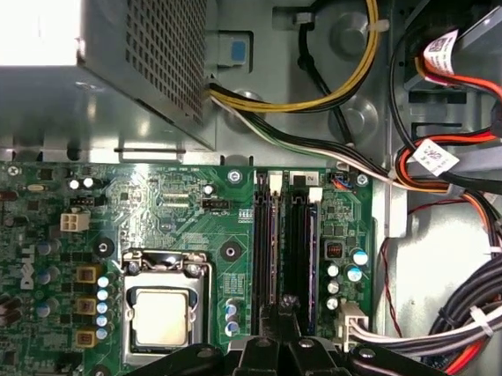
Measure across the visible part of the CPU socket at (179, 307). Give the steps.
True span ≈ 5.0 cm
Edge pixels: (123, 307), (211, 308)
Apparent span = √((211 − 123)² + (308 − 307)²) = 88 px
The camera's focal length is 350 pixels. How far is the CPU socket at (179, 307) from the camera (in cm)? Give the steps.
Distance from the camera = focal length × true span / apparent span = 350 × 5.0 / 88 = 19.9 cm
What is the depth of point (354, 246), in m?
0.196
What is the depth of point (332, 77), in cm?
21.1
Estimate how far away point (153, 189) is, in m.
0.204
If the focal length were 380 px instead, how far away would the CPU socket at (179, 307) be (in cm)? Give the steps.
Distance from the camera = focal length × true span / apparent span = 380 × 5.0 / 88 = 21.6 cm
